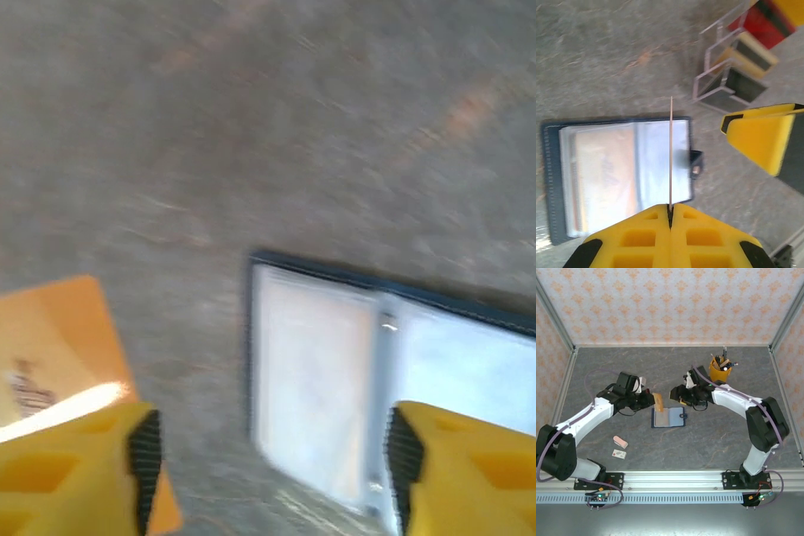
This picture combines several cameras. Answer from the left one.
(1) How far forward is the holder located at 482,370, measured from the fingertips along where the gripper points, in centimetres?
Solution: 4.7 centimetres.
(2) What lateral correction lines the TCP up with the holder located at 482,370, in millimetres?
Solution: Right by 67 millimetres.
